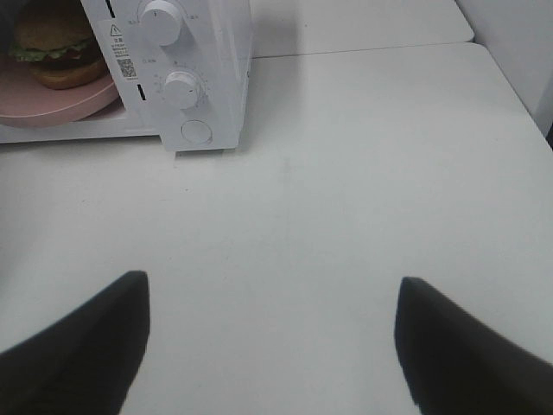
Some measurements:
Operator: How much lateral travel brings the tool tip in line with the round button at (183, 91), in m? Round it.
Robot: left: 0.09 m
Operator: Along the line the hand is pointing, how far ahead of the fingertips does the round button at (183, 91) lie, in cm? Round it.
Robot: around 36 cm
